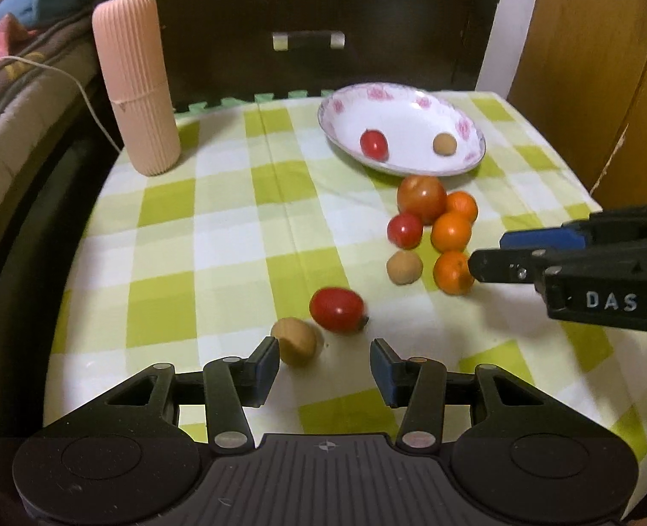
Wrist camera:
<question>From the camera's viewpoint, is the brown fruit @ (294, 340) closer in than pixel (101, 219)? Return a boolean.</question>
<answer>true</answer>
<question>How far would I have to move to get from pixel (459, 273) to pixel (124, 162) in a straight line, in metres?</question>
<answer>About 0.37 metres, straight-line.</answer>
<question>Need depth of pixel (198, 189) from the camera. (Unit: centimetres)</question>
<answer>Approximately 28 centimetres.</answer>
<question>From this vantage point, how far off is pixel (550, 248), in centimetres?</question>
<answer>12 centimetres.</answer>
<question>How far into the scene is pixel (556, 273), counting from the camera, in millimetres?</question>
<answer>The camera is 95 millimetres from pixel (556, 273).</answer>
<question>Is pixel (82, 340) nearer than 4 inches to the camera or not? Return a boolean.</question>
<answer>false</answer>
